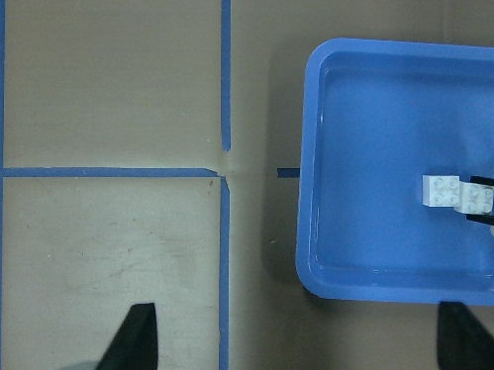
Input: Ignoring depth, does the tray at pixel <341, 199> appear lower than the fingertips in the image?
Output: no
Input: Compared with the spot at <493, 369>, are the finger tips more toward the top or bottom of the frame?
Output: top
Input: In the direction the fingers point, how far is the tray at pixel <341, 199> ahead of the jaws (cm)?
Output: 33.5
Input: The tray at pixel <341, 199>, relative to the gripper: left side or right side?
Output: right
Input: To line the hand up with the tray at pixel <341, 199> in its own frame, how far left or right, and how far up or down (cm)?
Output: right 6.8 / down 4.2
